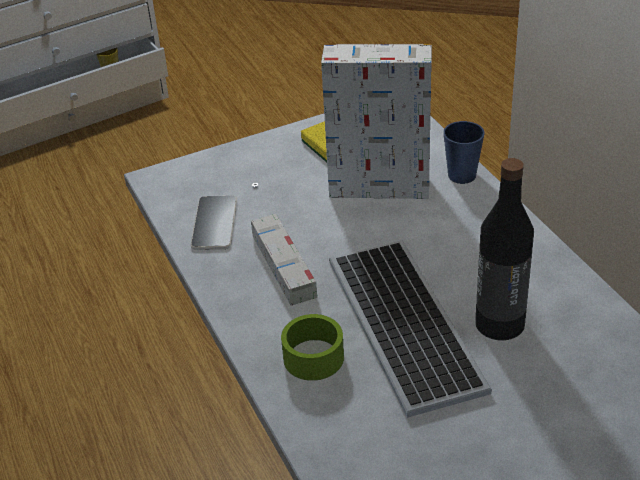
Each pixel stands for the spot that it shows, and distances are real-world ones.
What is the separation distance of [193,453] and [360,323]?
45.90 inches

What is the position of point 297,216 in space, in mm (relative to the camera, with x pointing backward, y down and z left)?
(-1867, -41, 40)

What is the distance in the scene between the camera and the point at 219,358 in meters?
2.92

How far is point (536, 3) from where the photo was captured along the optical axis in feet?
7.01

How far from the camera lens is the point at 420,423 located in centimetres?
149.1

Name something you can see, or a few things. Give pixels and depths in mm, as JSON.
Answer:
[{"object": "box", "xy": [284, 259], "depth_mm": 1724}]

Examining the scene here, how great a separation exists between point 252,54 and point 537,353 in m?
2.83

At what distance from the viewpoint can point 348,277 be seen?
5.613ft

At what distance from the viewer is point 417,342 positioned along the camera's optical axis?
1.59 metres

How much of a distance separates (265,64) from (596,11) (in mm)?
2304

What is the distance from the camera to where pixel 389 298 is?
1.67m

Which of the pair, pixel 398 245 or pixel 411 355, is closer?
pixel 411 355

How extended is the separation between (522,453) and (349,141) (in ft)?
2.09

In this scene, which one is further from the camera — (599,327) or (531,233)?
(599,327)

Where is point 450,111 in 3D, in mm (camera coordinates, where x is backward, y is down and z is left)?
(-3809, -462, -469)

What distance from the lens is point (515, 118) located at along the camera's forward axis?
2355 mm

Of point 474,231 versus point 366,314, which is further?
point 474,231

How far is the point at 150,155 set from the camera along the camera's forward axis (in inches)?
145.42
